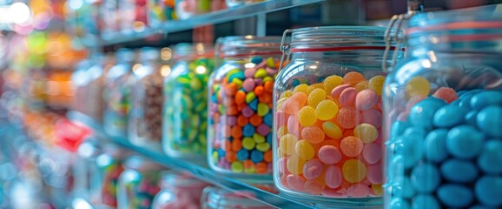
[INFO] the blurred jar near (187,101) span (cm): 16
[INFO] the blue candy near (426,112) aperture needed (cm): 3
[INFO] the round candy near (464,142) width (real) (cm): 3
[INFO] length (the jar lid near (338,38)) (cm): 12
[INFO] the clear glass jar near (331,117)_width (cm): 10
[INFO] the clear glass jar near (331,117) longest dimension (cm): 17
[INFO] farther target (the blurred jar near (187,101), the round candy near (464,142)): blurred jar
